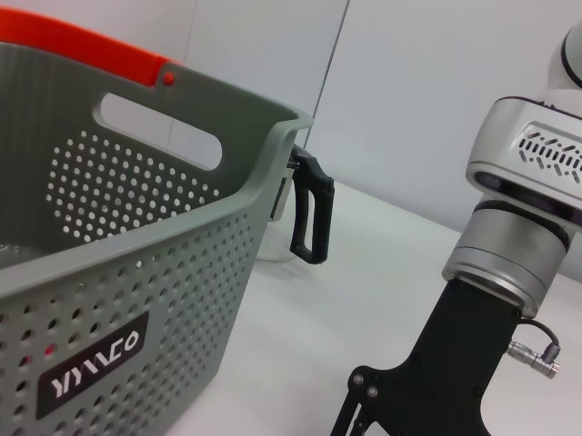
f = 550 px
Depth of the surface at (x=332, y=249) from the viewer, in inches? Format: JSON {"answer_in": 26.5}
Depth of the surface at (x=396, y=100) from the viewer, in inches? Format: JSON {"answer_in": 35.7}
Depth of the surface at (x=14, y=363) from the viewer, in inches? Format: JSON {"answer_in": 7.0}
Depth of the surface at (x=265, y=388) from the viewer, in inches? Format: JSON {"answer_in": 15.7}
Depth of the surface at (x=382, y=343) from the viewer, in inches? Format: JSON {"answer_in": 19.7}
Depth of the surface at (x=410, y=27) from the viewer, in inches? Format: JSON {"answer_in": 34.3}
